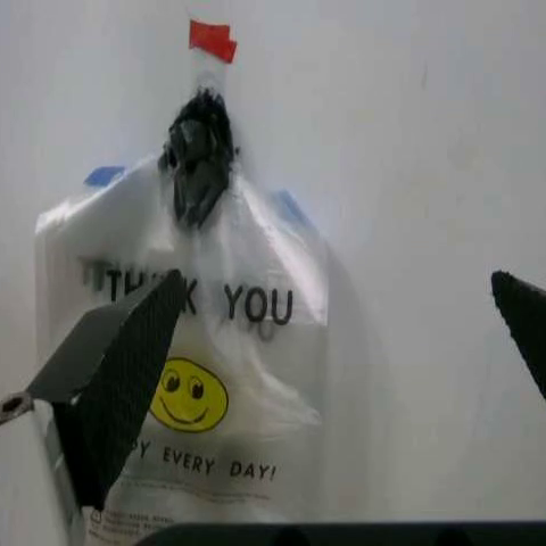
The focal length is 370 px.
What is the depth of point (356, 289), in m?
0.464
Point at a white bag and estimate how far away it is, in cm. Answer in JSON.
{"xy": [226, 449], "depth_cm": 43.7}
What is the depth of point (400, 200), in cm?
45.3
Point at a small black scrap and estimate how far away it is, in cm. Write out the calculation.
Position in the image: (196, 158)
Opposite edges: (164, 152), (230, 164)
Size in pixels = sqrt((230 - 164)**2 + (164 - 152)**2) = 67 px
Real size ~ 7.4 cm
Depth = focal length * real size / size in pixels = 370 * 7.4 / 67 = 40.9 cm
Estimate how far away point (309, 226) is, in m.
0.445
